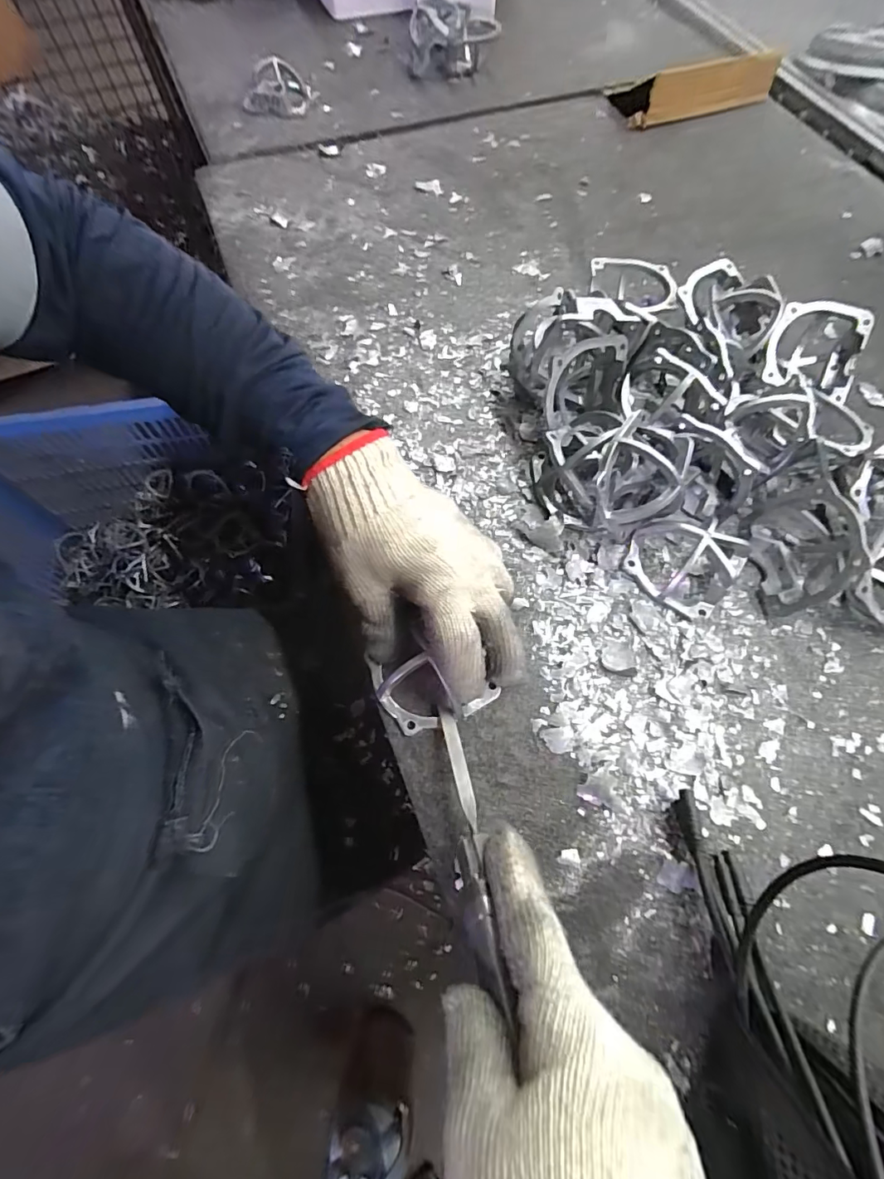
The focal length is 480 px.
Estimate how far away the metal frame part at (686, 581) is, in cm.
36.5
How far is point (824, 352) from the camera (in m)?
0.428
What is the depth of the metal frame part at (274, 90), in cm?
64.1
